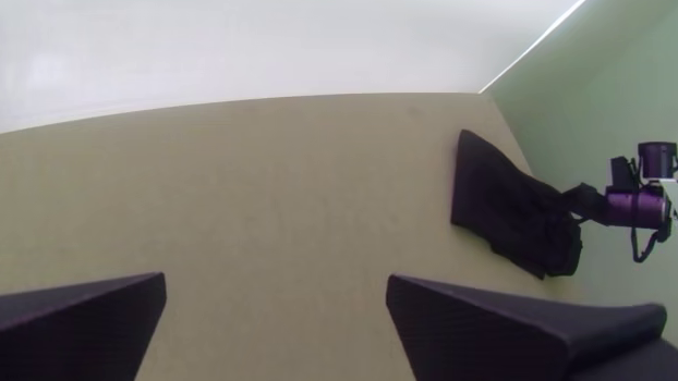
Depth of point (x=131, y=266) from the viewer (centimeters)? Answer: 32 cm
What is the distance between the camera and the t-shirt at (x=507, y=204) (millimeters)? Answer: 611 mm
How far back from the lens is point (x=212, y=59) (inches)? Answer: 21 in
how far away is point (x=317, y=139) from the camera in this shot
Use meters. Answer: 0.50 m
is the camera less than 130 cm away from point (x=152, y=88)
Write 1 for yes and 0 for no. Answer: 1
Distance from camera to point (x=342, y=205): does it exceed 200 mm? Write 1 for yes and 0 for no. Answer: 1
